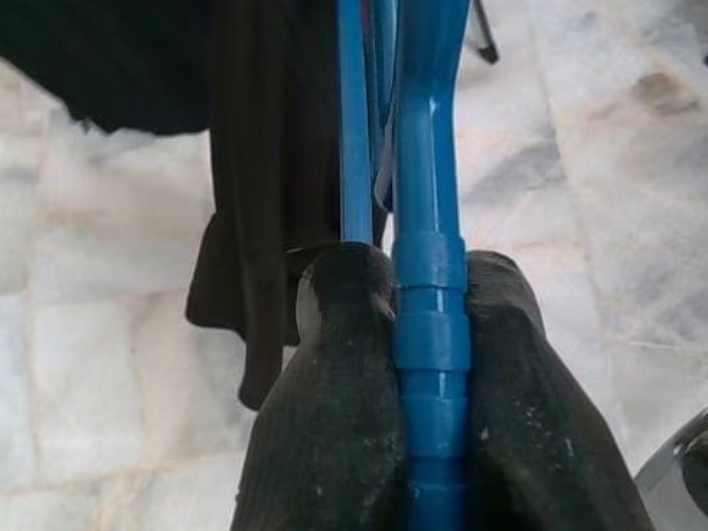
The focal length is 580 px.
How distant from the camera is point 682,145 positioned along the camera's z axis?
37.64 inches

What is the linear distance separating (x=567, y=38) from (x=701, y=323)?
546mm

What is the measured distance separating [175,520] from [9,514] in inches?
8.40

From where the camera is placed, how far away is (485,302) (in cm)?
7.6

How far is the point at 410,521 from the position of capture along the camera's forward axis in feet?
0.205

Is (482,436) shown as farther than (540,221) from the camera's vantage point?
No

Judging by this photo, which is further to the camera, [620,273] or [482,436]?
[620,273]

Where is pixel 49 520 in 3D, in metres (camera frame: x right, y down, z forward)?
(-0.392, 0.328, 0.751)

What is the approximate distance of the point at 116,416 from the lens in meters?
0.798

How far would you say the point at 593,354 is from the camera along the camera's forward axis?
2.727ft

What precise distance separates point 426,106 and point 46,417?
2.844 ft

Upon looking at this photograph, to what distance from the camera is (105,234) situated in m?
0.891

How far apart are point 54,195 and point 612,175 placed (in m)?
0.896

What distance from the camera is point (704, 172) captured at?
93.8 cm

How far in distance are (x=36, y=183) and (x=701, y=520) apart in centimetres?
96.1

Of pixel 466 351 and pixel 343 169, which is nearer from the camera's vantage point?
pixel 466 351

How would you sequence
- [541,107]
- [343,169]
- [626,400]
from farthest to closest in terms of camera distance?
[541,107], [626,400], [343,169]

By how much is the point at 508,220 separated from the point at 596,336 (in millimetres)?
218

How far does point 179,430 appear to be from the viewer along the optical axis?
792 millimetres

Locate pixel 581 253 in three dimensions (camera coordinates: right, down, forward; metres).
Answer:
(0.350, -0.019, 0.887)

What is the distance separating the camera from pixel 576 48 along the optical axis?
3.359 ft

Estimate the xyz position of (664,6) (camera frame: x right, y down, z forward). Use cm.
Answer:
(57.8, -48.3, 105.6)

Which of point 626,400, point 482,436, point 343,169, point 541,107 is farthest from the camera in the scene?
point 541,107
